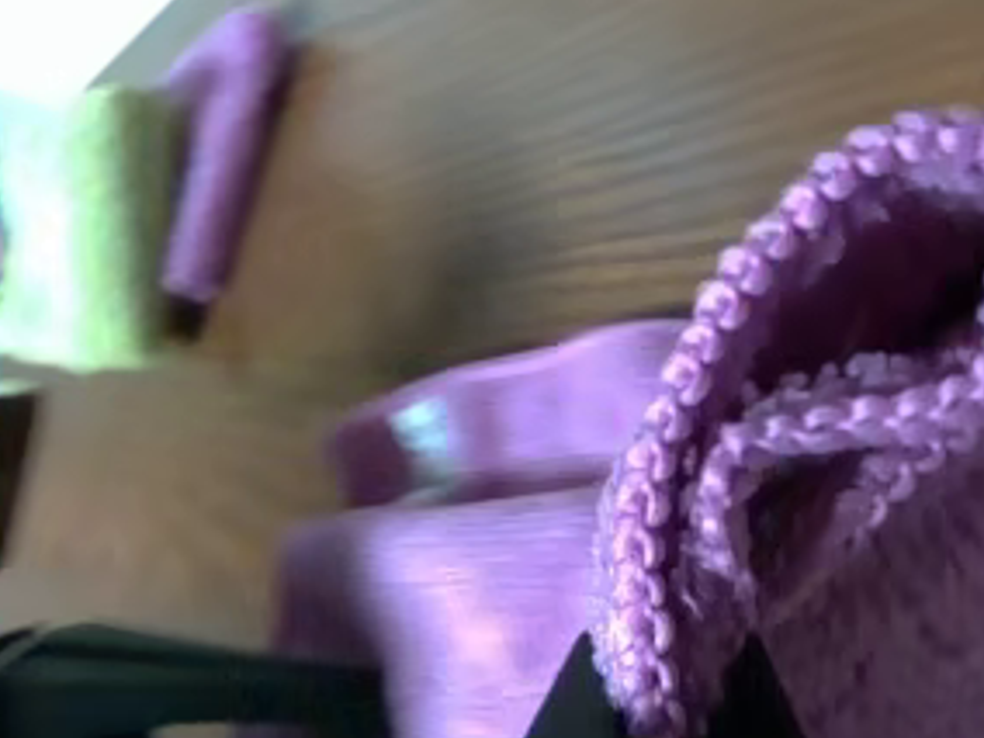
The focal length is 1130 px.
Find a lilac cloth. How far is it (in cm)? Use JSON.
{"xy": [233, 67], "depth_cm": 46.5}
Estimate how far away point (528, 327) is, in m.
0.270
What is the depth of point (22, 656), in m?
0.239
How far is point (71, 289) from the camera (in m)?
0.458
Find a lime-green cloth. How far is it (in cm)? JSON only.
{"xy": [71, 317], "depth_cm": 45.9}
